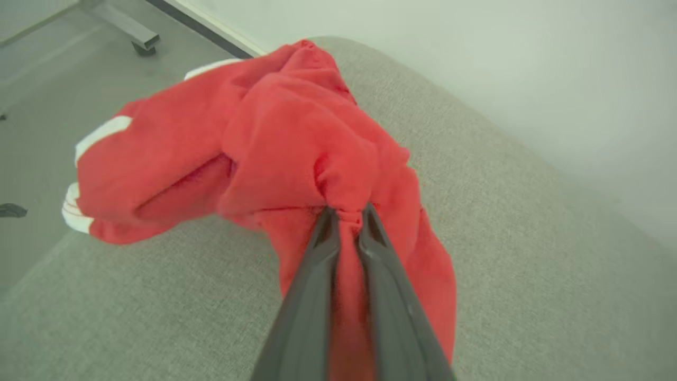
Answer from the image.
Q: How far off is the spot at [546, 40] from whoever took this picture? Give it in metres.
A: 0.318 metres
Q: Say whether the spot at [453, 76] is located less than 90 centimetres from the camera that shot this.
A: yes
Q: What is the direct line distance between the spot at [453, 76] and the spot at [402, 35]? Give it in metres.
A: 0.103 metres
